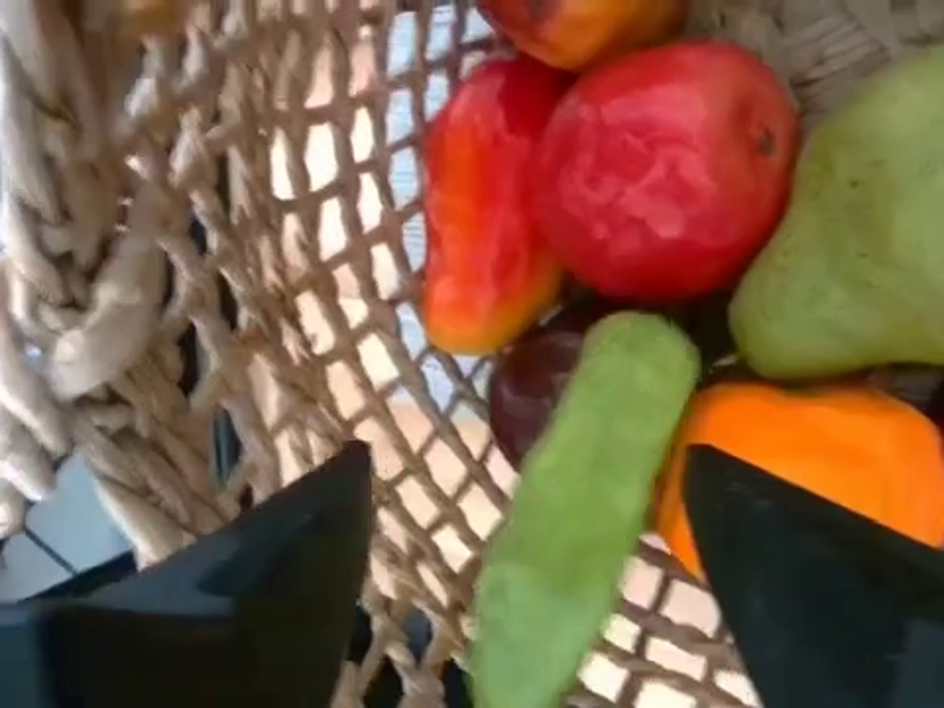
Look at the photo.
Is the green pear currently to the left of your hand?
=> no
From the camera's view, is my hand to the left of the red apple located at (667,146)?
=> yes
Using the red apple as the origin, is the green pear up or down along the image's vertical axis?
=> down
